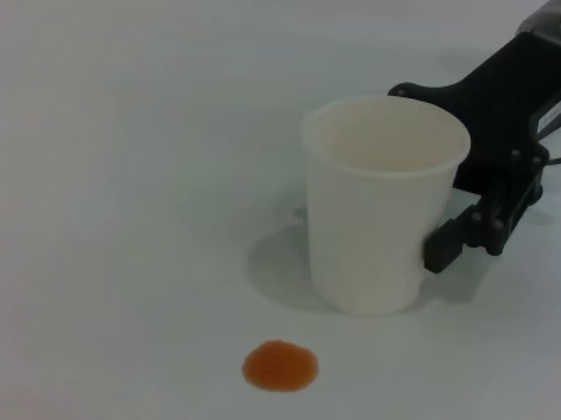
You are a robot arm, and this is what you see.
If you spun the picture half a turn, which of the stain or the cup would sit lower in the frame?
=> The cup.
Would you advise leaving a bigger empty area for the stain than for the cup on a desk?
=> No.
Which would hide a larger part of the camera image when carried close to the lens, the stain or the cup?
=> The cup.
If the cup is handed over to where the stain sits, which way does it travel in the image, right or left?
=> Left.
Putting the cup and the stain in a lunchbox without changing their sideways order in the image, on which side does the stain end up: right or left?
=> Left.
